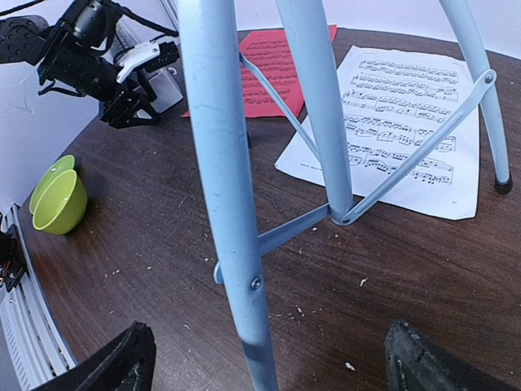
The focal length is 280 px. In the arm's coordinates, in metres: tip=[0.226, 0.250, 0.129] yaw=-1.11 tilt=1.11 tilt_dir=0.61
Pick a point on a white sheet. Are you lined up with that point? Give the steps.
White sheet: at (407, 129)
Going straight down, the gripper lands at: (316, 360)
Gap right in the picture ≈ 0.133 m
Gap up in the picture ≈ 0.216 m
Picture right, in the arm's axes = (cos(yaw), sin(yaw)) = (cos(-1.11), sin(-1.11)) = (0.445, -0.896)
Picture up, in the arm's axes = (-sin(yaw), cos(yaw)) = (0.896, 0.445)
Move = gap right × picture right + gap up × picture up = 0.133 × (0.445, -0.896) + 0.216 × (0.896, 0.445) = (0.253, -0.023) m
New position = tip + move = (0.226, 0.250) + (0.253, -0.023) = (0.479, 0.227) m
Length of the move = √(0.253² + (-0.023)²) = 0.254 m
Lined up (within 0.02 m)? 0.254 ≥ 0.02, so no
